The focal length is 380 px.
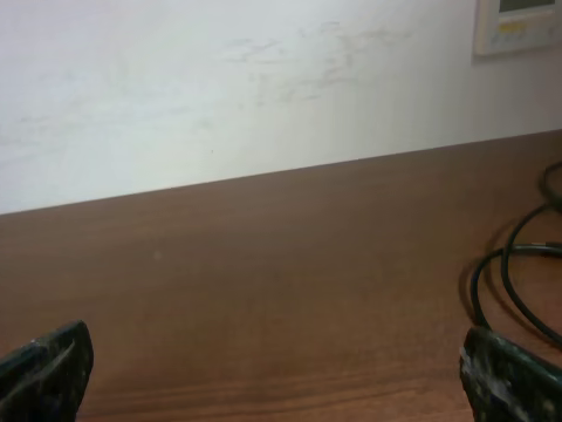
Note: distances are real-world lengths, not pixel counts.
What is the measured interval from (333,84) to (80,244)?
42.7 cm

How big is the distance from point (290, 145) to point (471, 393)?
0.55 meters

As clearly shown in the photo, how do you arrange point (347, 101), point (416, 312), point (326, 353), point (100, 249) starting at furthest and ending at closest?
point (347, 101) > point (100, 249) > point (416, 312) > point (326, 353)

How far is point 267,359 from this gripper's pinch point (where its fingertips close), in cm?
22.8

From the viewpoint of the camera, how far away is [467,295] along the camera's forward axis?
1.110ft

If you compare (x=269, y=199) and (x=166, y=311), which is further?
(x=269, y=199)

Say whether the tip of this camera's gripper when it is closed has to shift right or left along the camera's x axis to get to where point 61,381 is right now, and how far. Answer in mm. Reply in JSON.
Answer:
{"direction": "left", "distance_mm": 47}

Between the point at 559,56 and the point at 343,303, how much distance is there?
540 millimetres

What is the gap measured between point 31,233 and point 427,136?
634 mm

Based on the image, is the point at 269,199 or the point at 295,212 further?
the point at 269,199

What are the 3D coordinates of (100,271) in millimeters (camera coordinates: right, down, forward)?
(-214, 71, 448)

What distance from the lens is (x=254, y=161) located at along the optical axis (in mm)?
623

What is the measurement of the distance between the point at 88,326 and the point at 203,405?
0.16 m

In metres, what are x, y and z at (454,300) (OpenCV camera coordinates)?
(0.153, 0.079, 0.334)

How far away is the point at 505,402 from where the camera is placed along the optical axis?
7.9 cm

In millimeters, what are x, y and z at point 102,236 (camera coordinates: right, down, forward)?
(-246, 35, 522)

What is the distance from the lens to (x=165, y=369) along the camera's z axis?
0.31 meters

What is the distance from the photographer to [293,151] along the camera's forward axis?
2.034 feet

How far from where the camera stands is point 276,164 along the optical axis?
62.9cm

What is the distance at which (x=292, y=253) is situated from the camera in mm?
428

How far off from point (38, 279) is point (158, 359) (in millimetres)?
232

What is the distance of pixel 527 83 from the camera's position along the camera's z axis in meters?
0.59

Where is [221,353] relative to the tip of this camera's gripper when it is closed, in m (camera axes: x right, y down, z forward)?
(-0.049, 0.085, 0.224)

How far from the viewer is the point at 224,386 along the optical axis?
0.952ft

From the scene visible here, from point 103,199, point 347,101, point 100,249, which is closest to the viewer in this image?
point 100,249

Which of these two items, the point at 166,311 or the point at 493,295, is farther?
the point at 166,311

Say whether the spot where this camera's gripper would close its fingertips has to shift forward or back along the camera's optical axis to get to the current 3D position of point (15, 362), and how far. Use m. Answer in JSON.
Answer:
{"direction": "back", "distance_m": 0.024}
